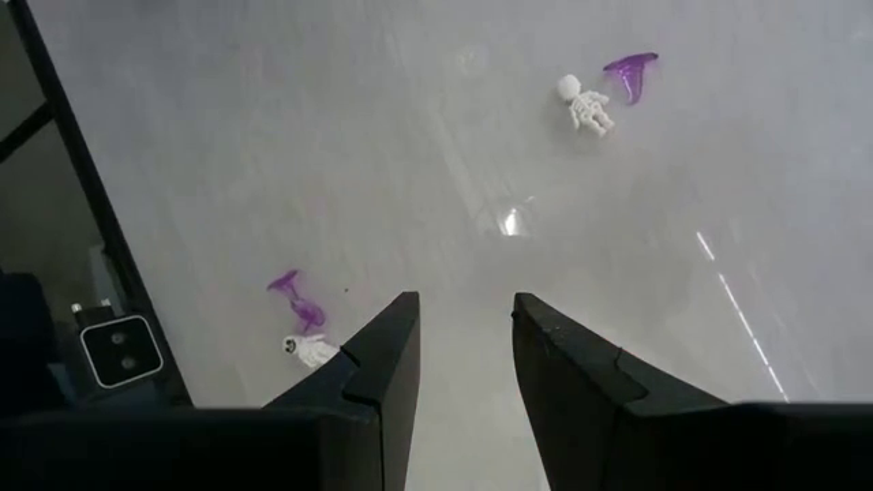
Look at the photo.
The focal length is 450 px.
Operator: In the wrist camera image, does the white skeleton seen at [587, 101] need to be moved right or left to be at the small purple trinket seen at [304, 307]?
A. left
B. right
Robot: A
Operator: Is advancing the gripper 30 cm enough to take its fingertips past the white skeleton?
A. No
B. Yes
Robot: B
Operator: The small purple trinket is the goal: which vertical direction on screen gets the white skeleton there?
A. up
B. down
Robot: B
